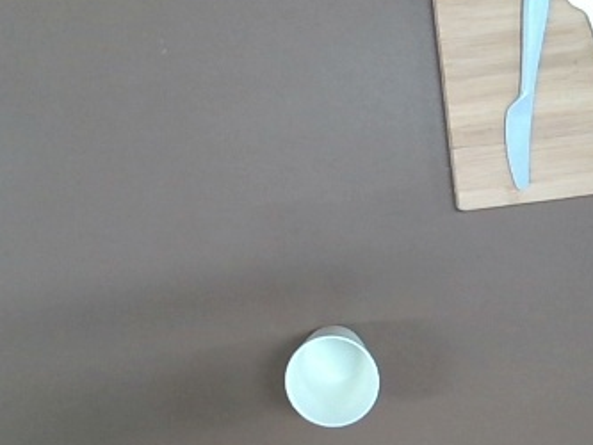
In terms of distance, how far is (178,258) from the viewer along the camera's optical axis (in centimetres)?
63.8

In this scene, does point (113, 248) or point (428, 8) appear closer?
point (428, 8)

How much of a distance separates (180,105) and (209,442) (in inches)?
12.29

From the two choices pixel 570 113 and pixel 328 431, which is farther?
pixel 328 431

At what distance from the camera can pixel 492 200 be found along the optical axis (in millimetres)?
607

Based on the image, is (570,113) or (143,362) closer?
(570,113)

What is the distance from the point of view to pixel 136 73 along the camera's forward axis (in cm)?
62.6

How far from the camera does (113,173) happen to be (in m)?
0.636

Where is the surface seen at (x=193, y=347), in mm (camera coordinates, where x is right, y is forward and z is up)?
(-95, 645, -117)

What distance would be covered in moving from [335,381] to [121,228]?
0.239 m

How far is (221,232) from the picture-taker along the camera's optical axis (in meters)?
0.633

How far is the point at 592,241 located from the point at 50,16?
1.705 feet

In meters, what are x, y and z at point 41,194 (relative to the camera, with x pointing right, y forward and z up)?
(-0.227, 0.642, 0.024)

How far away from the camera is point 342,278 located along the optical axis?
0.629 meters

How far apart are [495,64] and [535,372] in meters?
0.284

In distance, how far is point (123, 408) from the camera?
2.147ft

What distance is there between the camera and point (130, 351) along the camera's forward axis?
2.129ft

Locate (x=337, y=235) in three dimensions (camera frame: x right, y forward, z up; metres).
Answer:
(0.038, 0.625, -0.013)

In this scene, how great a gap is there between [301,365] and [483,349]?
0.177 meters

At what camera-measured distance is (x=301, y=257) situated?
630mm

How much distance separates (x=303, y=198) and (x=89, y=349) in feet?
0.799
